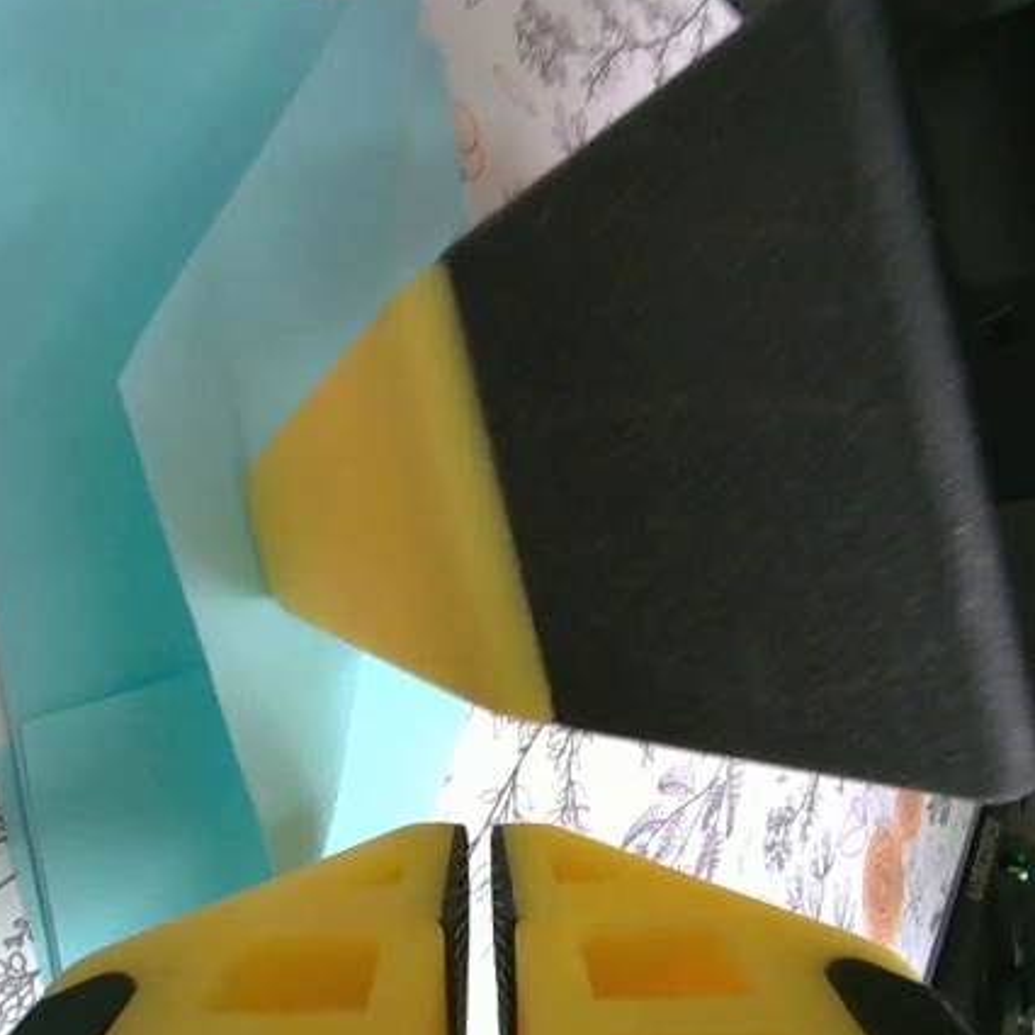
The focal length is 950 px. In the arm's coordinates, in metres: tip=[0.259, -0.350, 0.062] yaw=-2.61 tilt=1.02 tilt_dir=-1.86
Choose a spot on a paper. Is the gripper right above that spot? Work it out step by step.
Paper: at (91, 297)
Spot straight below the gripper: (218, 822)
Gap right in the image: about -0.022 m
Gap up in the image: about 0.065 m
Image right, in the arm's axes = (cos(yaw), sin(yaw)) = (cos(-2.61), sin(-2.61)) = (-0.862, -0.507)
Image up, in the arm's axes = (-sin(yaw), cos(yaw)) = (0.507, -0.862)
Move = gap right * image right + gap up * image up = -0.022 * (-0.862, -0.507) + 0.065 * (0.507, -0.862) = (0.052, -0.045) m
Goal = tip + move = (0.259, -0.350) + (0.052, -0.045) = (0.311, -0.395) m
Distance to move = sqrt(0.052^2 + (-0.045)^2) = 0.069 m
Lined up (within 0.02 m)? 0.069 >= 0.02, so no
